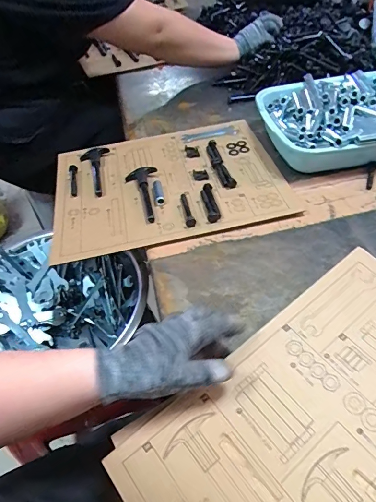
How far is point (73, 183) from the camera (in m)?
0.638
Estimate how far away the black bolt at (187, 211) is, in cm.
56.2
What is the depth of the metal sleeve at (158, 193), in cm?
60.1
